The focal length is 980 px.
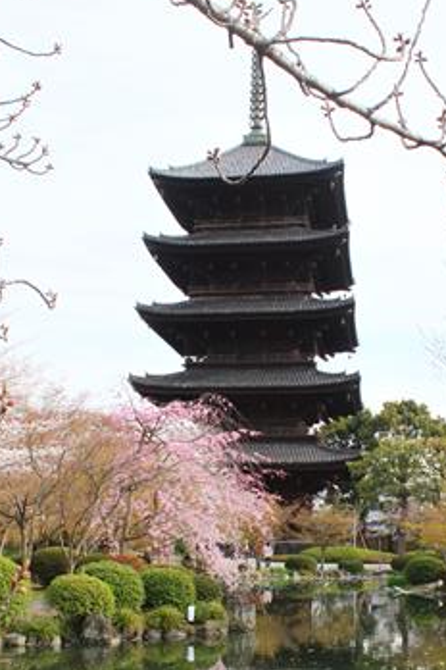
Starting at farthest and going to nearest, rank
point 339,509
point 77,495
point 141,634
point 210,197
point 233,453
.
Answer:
point 339,509 > point 210,197 > point 233,453 > point 77,495 > point 141,634

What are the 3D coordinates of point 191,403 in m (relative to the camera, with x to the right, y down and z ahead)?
(-0.84, 1.82, 25.98)

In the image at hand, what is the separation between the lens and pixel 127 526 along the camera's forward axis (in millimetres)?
22755

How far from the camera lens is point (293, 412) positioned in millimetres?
28197

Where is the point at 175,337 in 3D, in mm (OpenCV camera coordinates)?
(-1431, 102, 29991)

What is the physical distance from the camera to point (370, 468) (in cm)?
4578

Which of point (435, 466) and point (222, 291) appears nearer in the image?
point (222, 291)

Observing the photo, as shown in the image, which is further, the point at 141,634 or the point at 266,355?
the point at 266,355

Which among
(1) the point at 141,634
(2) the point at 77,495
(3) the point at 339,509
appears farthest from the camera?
(3) the point at 339,509

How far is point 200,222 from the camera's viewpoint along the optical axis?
29843 millimetres

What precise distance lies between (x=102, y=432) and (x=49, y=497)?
2.18 meters

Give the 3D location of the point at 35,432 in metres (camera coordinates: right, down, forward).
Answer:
(-3.89, 2.02, 20.32)

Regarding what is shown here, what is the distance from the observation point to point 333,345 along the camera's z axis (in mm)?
31322

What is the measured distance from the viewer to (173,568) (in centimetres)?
1976

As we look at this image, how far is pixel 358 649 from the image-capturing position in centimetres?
1629

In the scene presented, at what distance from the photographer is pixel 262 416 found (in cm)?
2807

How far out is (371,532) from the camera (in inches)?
1847

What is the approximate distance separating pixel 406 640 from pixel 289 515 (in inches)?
584

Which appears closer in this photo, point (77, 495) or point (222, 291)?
point (77, 495)

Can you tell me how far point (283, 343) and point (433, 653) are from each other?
14.0 meters

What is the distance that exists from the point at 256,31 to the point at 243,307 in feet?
84.2

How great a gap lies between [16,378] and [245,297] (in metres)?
10.9

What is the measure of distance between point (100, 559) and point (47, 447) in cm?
260
